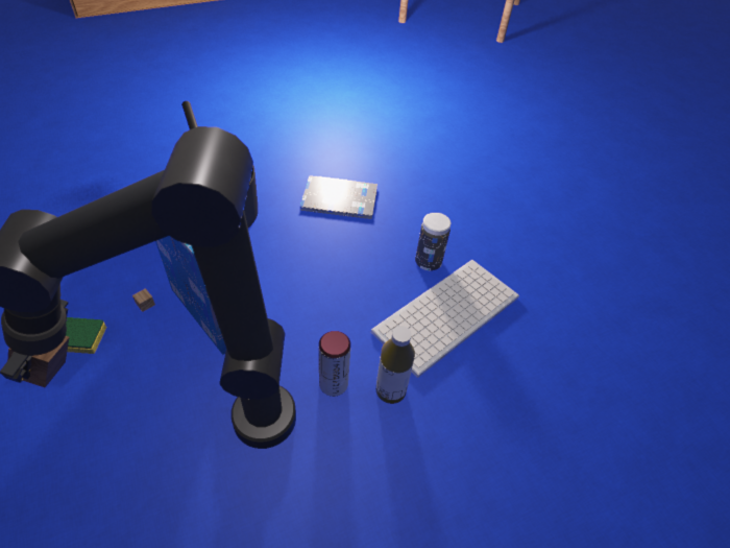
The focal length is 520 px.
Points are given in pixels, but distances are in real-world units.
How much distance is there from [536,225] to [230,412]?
2.713ft

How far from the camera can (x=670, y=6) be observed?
223.4 cm

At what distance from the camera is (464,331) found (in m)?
1.020

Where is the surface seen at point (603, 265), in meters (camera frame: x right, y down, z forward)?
(0.538, -0.019, 1.186)

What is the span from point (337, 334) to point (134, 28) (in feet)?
5.227

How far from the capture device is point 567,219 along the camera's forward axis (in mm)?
1283

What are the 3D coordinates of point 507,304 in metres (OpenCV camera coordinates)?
(0.293, 0.062, 1.077)

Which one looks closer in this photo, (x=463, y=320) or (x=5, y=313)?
(x=5, y=313)

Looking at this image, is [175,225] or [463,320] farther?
[463,320]

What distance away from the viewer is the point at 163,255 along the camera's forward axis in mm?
962

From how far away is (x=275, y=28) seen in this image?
6.224 ft

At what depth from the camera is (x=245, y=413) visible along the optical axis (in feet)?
2.739

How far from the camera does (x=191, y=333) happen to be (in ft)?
3.275

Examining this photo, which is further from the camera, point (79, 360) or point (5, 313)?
point (79, 360)

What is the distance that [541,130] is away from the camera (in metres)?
1.539

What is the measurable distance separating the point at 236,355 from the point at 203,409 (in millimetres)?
267

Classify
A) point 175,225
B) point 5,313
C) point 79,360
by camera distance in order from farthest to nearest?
1. point 79,360
2. point 5,313
3. point 175,225

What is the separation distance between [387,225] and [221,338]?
0.488m

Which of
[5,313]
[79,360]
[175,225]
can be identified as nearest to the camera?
[175,225]

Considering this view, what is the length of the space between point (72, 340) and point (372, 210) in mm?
690

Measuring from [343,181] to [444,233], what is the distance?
366 millimetres

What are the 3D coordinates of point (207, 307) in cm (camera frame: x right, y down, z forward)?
(-26.9, 5.7, 88.0)

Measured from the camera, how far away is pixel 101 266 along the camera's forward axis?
1095 mm
